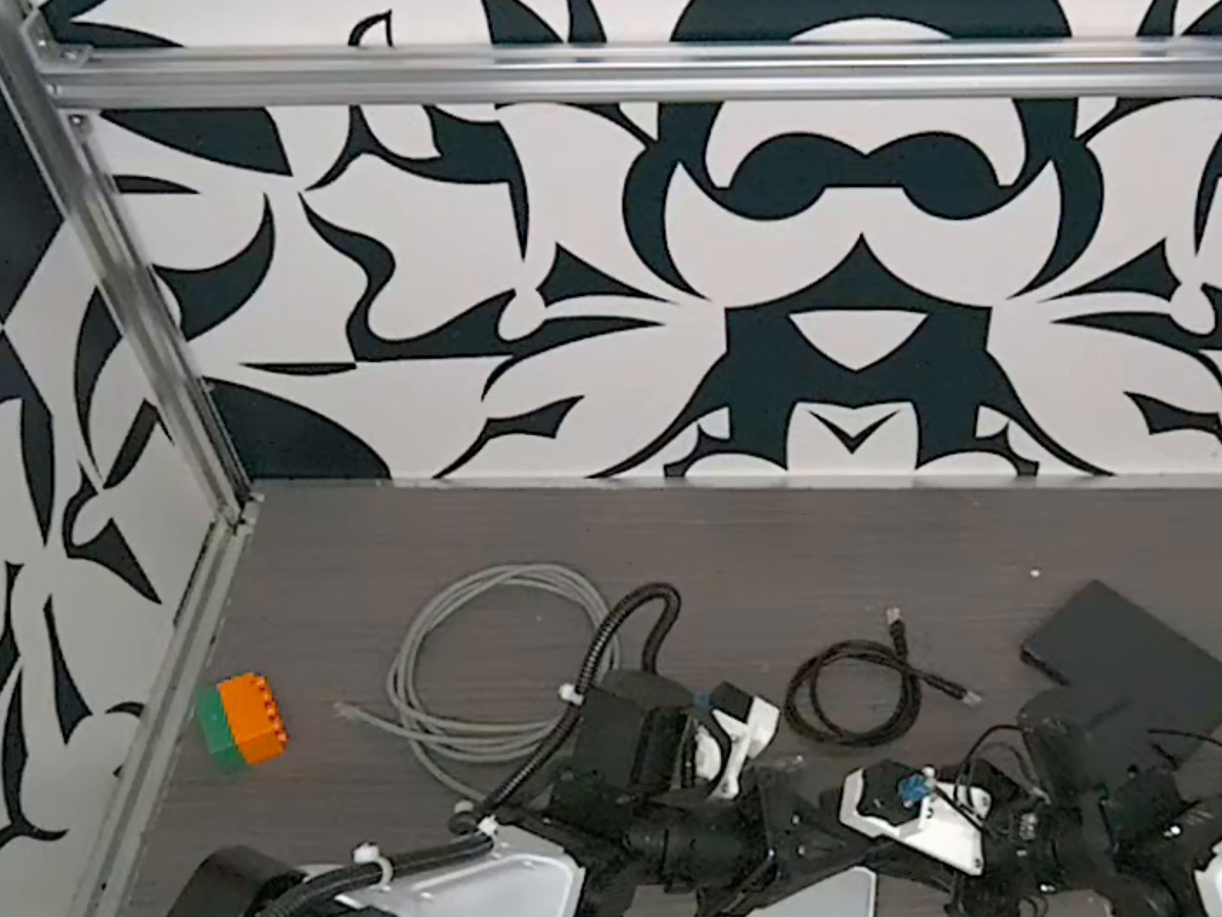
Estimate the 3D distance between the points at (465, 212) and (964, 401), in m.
0.48
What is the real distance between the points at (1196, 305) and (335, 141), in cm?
72.7
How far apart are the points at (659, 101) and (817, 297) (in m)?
0.21
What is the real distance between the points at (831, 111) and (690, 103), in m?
0.11
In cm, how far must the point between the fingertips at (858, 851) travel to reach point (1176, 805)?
23.1
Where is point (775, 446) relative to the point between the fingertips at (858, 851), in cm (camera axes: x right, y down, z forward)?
-6.2, -32.2, 37.0
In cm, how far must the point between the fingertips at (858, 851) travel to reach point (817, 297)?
49.7
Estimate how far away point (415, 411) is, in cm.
122.6
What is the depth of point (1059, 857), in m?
0.77
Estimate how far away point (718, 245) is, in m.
1.09
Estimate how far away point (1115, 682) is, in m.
1.10
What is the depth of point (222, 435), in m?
1.23
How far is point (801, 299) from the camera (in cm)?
113.4
